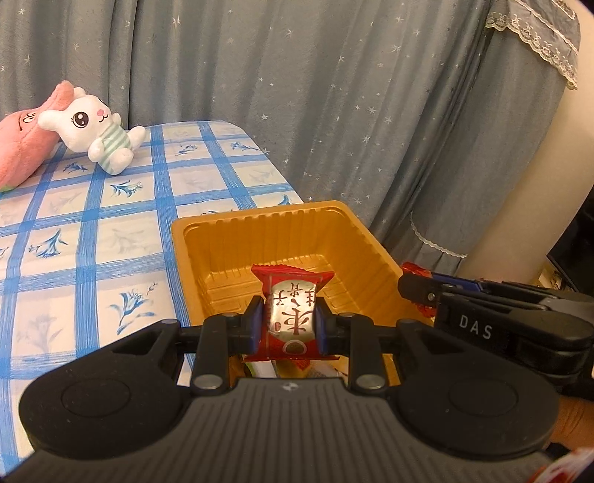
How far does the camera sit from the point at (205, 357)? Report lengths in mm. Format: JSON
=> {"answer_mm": 71}
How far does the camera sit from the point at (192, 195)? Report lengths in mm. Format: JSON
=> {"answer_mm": 401}
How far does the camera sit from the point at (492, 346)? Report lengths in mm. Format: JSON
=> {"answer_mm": 92}
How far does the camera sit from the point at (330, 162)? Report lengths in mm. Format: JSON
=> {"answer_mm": 1056}
